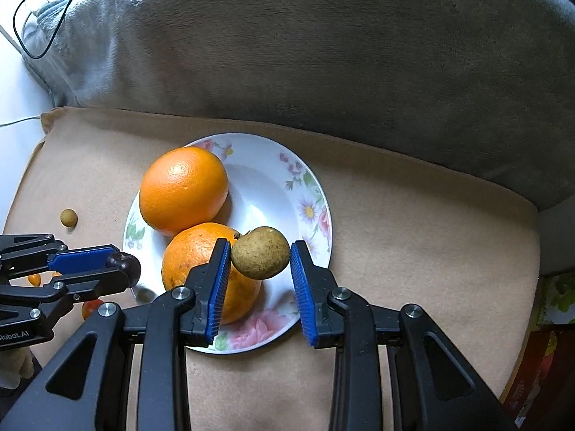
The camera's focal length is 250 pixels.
Q: In a camera frame with z pointing forward, is the z-offset from the tan fruit at (68, 218) to the tan-green round fruit at (261, 252) negative or positive?
Options: negative | positive
A: negative
Q: Would moving the tan-green round fruit at (261, 252) a bit to the right, as the camera sees it, bring it sideways closer to the tan fruit at (68, 218)?
Options: no | yes
A: no
Q: Which way should a wrist camera swing, right or left, to re-center its view from the tan fruit at (68, 218) to the tan-green round fruit at (261, 252)?
Options: right | left
A: right
